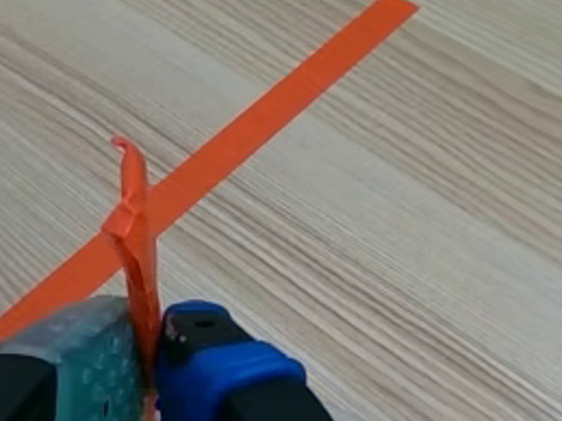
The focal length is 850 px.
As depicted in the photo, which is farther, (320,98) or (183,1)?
(183,1)

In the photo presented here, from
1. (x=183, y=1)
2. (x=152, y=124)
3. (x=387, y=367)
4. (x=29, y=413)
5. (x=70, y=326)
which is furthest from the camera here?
(x=183, y=1)

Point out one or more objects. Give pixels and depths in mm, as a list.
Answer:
- red tag (135, 244): 118 mm

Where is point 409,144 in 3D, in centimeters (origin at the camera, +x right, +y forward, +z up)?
(5.5, 38.2, 2.8)

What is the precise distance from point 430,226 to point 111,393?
254 millimetres

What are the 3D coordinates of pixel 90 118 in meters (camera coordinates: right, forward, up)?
(-0.088, 0.396, 0.042)

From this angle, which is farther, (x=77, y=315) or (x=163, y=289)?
(x=163, y=289)

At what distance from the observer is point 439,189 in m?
0.366

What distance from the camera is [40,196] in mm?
370

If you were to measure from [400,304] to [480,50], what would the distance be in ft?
0.474

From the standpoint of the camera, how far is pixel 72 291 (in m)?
0.339

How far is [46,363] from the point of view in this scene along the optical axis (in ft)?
0.323

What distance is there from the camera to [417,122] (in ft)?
1.276

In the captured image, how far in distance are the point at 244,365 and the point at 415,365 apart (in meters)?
0.227

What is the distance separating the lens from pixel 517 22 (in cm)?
42.4

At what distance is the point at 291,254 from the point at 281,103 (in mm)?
83

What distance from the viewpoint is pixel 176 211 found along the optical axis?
1.189ft

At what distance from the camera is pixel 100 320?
116 millimetres
